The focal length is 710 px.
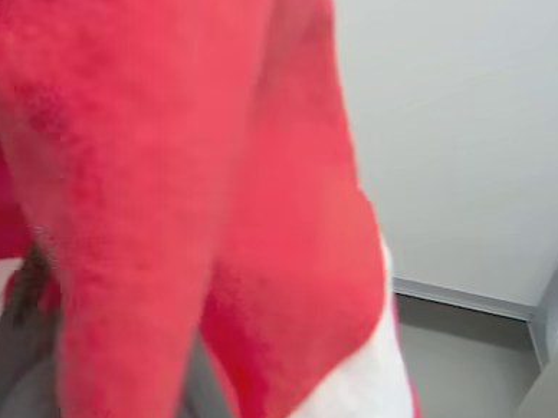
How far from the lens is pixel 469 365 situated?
819mm

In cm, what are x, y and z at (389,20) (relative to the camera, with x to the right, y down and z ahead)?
(9.1, -16.2, 63.6)

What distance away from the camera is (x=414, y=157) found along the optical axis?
2.330 feet

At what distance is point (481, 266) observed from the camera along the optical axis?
77.3cm

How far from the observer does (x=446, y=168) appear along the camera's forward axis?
0.712 m

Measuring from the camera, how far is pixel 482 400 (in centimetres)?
78.2

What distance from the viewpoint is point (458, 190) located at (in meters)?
0.725

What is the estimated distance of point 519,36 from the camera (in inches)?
24.98

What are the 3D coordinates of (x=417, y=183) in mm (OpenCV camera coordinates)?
(127, -25, 725)

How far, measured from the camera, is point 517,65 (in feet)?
2.132

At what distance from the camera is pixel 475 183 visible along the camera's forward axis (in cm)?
71.8
